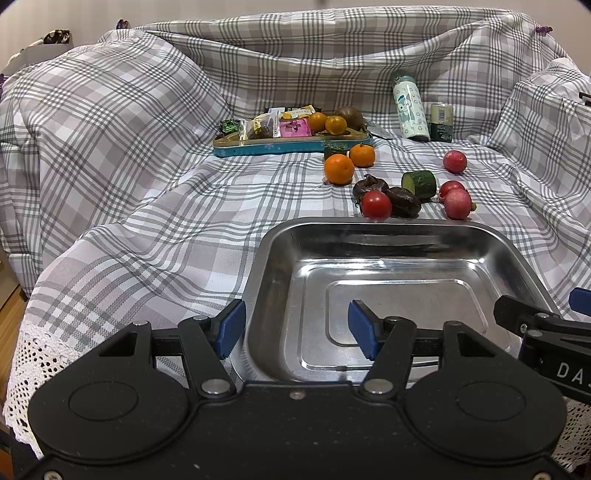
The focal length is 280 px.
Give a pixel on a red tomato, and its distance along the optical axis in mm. [376, 204], 282mm
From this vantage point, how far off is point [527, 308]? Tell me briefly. About 114mm.
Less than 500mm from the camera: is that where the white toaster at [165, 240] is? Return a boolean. There isn't a white toaster in this view.
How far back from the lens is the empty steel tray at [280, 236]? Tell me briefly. It's roughly 262mm from the lens.
